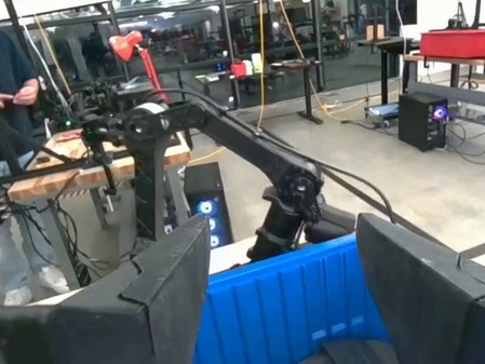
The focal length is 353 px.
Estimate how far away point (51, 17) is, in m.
4.326
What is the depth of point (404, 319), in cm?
8.1
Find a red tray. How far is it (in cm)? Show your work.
Position in the image: (460, 42)
Edge pixels: (461, 29), (461, 58)
Span in pixels = 58 - 29 = 29 px
Actual span: about 23.9 cm
Depth = focal length * actual span / span in pixels = 353 * 23.9 / 29 = 290.9 cm
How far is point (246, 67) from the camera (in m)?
4.137
